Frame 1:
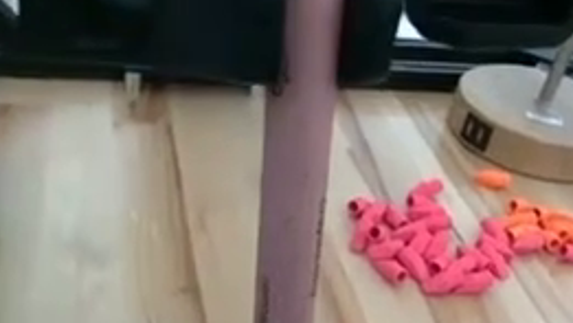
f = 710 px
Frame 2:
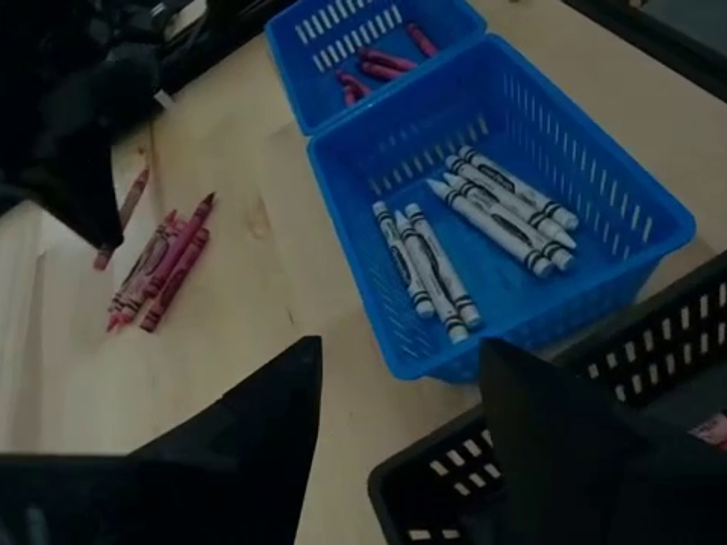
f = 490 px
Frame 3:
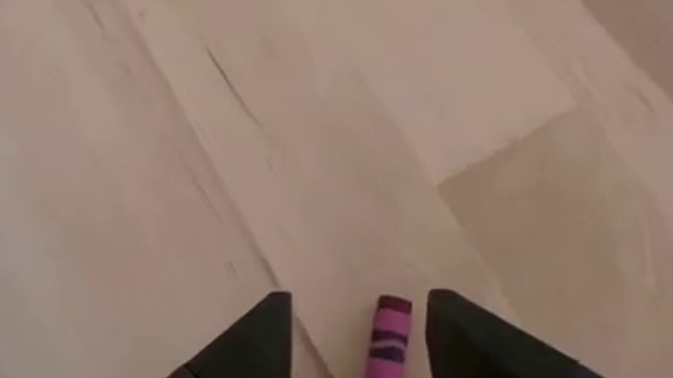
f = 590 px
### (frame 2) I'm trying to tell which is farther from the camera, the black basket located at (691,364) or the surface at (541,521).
the black basket located at (691,364)

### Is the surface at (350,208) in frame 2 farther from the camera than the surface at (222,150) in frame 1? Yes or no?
no

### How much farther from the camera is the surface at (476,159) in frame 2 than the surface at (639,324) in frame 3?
13cm

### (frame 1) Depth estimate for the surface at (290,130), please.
9cm

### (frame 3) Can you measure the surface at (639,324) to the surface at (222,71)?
12cm

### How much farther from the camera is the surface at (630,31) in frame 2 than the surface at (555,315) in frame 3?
14cm

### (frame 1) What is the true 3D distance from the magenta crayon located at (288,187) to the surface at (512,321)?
37cm

